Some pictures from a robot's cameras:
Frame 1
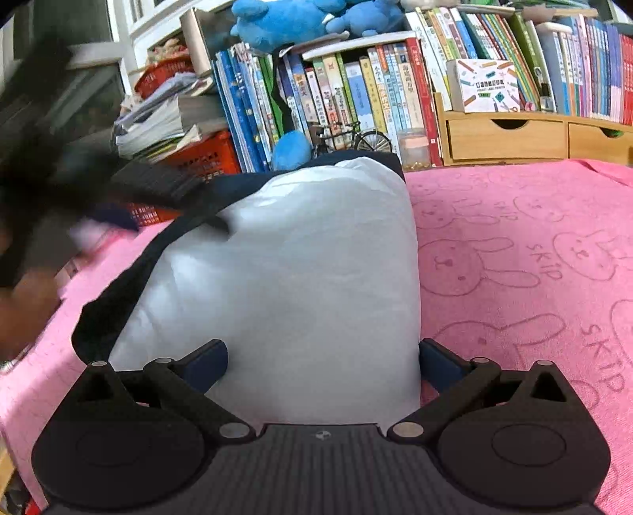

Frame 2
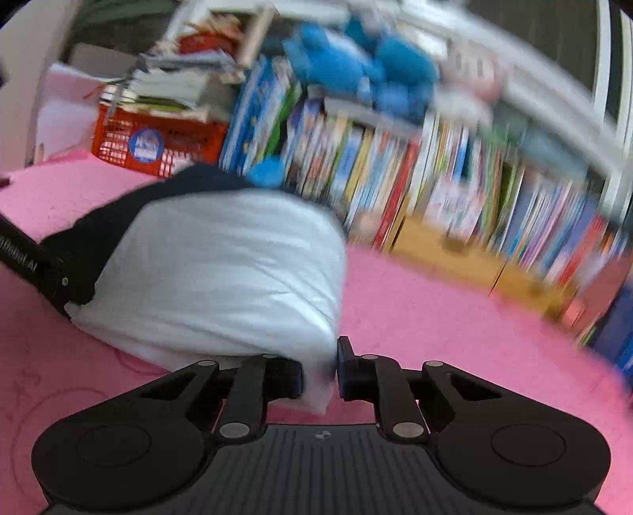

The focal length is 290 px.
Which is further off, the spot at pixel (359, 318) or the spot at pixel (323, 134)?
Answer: spot at pixel (323, 134)
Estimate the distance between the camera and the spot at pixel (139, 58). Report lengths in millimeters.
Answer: 484
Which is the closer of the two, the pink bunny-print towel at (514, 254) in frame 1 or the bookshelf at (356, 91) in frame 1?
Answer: pink bunny-print towel
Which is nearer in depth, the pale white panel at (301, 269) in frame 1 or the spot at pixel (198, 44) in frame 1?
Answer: pale white panel at (301, 269) in frame 1
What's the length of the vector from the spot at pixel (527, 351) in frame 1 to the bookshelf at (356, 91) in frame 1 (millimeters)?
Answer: 472
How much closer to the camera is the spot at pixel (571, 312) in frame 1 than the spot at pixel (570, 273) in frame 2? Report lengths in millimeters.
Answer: 391
